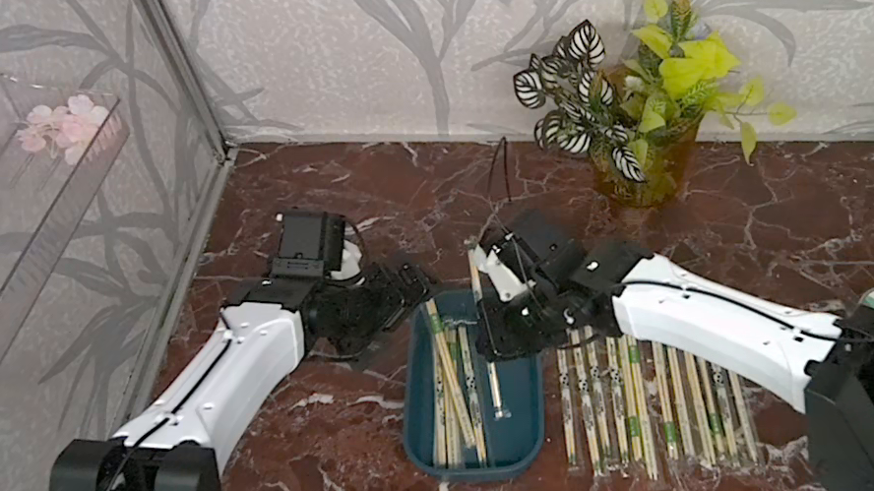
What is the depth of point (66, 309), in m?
0.889
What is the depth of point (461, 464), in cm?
87.5
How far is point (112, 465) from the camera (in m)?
0.454
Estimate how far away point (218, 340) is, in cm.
56.5
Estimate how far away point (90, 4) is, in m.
0.928
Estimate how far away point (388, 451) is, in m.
0.895
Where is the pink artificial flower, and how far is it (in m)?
(67, 131), 0.779 m
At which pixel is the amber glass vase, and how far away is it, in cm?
(664, 156), 118.3 cm
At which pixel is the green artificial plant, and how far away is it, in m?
(671, 75), 0.978 m
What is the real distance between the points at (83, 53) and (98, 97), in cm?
17.9
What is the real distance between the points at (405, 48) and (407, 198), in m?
0.235
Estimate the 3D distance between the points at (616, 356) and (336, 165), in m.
0.561
